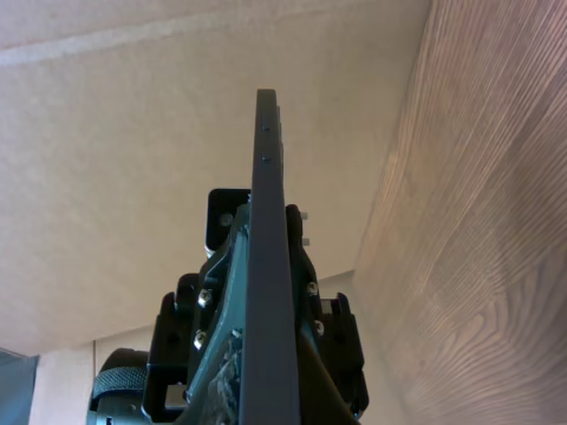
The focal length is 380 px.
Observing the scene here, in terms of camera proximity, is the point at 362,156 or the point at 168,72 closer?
the point at 168,72

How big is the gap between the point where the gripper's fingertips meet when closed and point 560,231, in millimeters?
315

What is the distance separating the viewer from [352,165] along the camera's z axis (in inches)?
22.83

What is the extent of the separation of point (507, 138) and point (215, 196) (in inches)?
10.57

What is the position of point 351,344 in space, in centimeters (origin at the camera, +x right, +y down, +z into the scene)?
(3.2, 6.3, 18.4)

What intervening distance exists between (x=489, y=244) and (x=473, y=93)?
0.517 ft

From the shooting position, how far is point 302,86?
432 millimetres

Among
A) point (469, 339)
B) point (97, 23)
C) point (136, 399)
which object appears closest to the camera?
point (136, 399)

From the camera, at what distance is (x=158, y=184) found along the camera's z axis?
1.623 feet

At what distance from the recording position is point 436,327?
582mm

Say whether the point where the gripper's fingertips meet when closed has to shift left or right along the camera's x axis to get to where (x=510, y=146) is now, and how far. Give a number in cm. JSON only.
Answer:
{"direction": "right", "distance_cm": 20.2}

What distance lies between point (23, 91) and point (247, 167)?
0.260 m

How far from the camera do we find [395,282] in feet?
2.290

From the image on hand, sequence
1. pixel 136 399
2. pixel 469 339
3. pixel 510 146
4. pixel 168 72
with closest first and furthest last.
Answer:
pixel 136 399
pixel 510 146
pixel 168 72
pixel 469 339

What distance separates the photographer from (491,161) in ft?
1.203

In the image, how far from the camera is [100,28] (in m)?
0.321

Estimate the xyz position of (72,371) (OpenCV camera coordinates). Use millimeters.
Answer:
(-492, 371, 886)

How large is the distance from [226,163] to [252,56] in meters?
0.154

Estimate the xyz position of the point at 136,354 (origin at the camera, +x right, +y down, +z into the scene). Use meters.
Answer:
(-0.095, 0.092, 0.247)

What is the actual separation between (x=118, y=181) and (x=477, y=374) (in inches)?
20.57

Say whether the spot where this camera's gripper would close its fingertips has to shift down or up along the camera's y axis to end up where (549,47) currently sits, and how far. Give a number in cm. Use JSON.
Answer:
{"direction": "up", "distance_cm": 15.4}

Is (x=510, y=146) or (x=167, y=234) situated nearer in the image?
(x=510, y=146)

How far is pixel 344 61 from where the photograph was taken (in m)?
0.420

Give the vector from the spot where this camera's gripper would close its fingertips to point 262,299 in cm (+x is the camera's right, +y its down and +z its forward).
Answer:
(-0.3, -1.6, -1.5)

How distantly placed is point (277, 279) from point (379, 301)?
77.5 centimetres

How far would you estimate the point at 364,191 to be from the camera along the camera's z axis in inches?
25.58

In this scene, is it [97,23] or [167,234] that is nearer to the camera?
[97,23]
